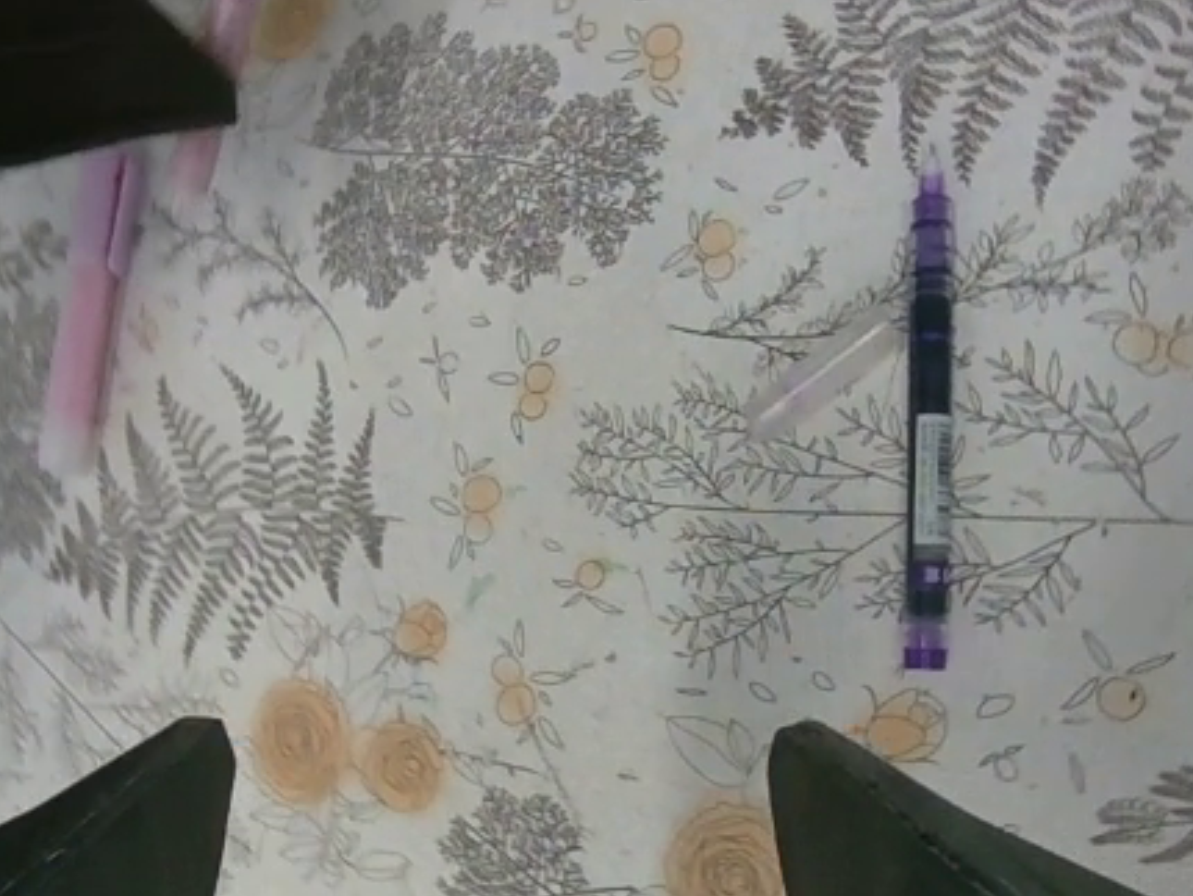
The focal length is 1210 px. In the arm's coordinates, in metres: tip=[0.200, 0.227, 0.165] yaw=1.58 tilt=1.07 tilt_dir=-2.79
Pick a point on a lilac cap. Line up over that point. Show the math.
Lilac cap: pixel (922, 633)
Where the gripper would land: (867, 735)
Gap right in the image ≈ 0.015 m
Gap up in the image ≈ 0.023 m
Image right, in the arm's axes = (cos(yaw), sin(yaw)) = (cos(1.58), sin(1.58)) = (-0.009, 1.000)
Image up, in the arm's axes = (-sin(yaw), cos(yaw)) = (-1.000, -0.009)
Move = gap right × image right + gap up × image up = 0.015 × (-0.009, 1.000) + 0.023 × (-1.000, -0.009) = (-0.023, 0.015) m
Goal = tip + move = (0.200, 0.227) + (-0.023, 0.015) = (0.177, 0.242) m
Distance to move = √((-0.023)² + 0.015²) = 0.027 m
Already lined up (within 0.02 m)? 0.027 ≥ 0.02, so no
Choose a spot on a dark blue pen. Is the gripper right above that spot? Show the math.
Dark blue pen: pixel (930, 214)
Where the gripper would land: (867, 735)
Gap right in the image ≈ 0.022 m
Gap up in the image ≈ 0.119 m
Image right, in the arm's axes = (cos(yaw), sin(yaw)) = (cos(1.58), sin(1.58)) = (-0.009, 1.000)
Image up, in the arm's axes = (-sin(yaw), cos(yaw)) = (-1.000, -0.009)
Move = gap right × image right + gap up × image up = 0.022 × (-0.009, 1.000) + 0.119 × (-1.000, -0.009) = (-0.119, 0.021) m
Goal = tip + move = (0.200, 0.227) + (-0.119, 0.021) = (0.081, 0.248) m
Distance to move = √((-0.119)² + 0.021²) = 0.121 m
Lined up (within 0.02 m)? 0.121 ≥ 0.02, so no
